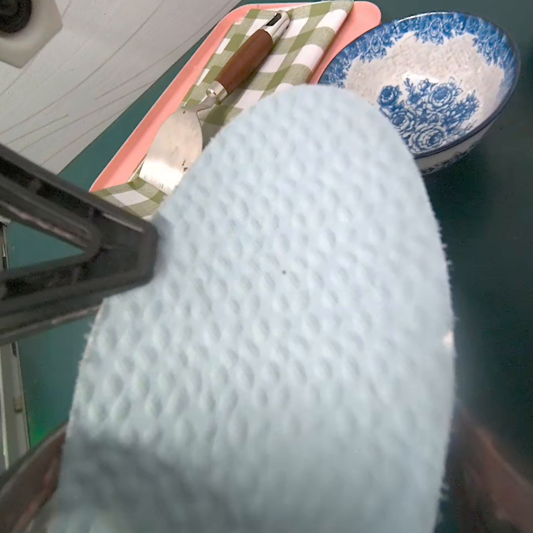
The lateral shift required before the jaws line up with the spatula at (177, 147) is 0.085 metres left.
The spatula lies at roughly 0.345 metres from the camera.
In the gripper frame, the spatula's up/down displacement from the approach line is 0.004 metres up.
